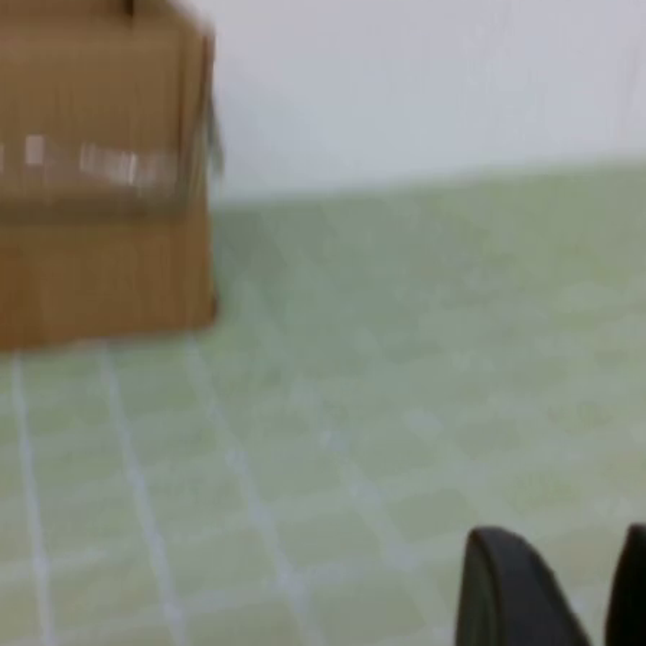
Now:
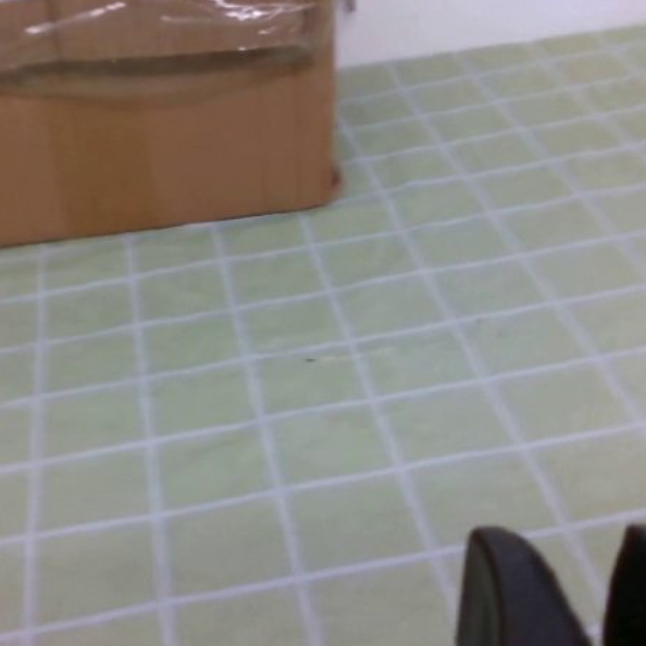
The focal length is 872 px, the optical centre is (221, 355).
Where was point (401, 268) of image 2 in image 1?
[279, 390]
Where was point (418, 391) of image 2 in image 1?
[300, 507]
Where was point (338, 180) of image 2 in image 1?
[218, 308]
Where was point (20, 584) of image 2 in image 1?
out of view
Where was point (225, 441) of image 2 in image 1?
[116, 562]
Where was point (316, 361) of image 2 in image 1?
[203, 479]
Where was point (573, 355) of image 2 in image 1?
[436, 470]
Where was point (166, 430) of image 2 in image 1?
[56, 552]
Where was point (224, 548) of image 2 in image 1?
out of view
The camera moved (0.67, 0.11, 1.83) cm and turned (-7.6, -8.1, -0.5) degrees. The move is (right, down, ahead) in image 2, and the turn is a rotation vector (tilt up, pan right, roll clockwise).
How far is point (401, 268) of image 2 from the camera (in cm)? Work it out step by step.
In image 1: (279, 390)
Lens distortion: small
With the camera's turn undone = (279, 390) rotated by (7.6, 8.1, 0.5) degrees = (406, 275)
Disparity in y = 275 - 268 = 7 px, too small to triangulate
Estimated depth: about 44.2 cm
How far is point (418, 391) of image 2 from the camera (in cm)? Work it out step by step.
In image 1: (300, 507)
Lens distortion: small
With the camera's turn undone = (300, 507) rotated by (7.6, 8.1, 0.5) degrees = (424, 393)
Disparity in x = 424 - 418 = 6 px, too small to triangulate
Estimated depth: about 37.5 cm
